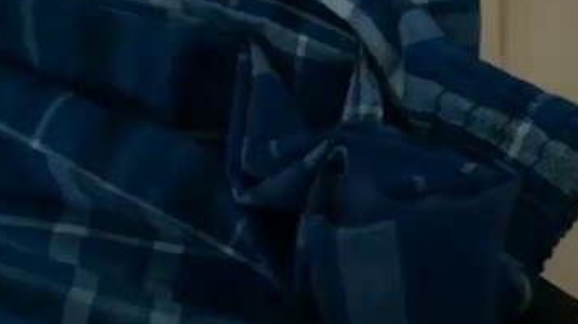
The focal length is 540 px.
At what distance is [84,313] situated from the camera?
6.93 inches

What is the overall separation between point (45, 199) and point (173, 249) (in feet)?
0.15

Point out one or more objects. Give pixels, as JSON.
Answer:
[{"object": "plaid garment", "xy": [392, 227]}]

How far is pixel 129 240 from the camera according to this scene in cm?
17.6

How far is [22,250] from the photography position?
187mm

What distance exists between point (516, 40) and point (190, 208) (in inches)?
6.19

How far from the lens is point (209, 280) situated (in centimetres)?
16.6

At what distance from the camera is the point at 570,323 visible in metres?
0.06

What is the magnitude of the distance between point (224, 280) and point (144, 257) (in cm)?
2.8

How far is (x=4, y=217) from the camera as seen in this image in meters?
0.19

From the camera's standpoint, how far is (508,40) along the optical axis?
0.737ft

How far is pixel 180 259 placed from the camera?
0.17 metres

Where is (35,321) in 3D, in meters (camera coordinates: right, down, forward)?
(-0.078, 0.050, 0.180)

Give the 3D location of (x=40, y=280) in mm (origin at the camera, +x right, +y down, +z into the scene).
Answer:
(-77, 38, 183)
